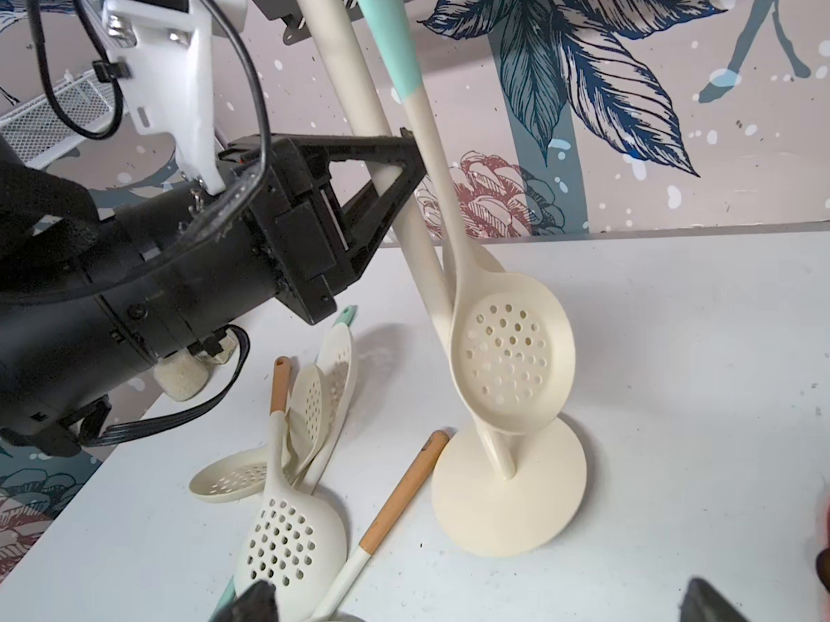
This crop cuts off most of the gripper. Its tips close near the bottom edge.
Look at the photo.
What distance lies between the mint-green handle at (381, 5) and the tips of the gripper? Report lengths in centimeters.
approximately 20.9 centimeters

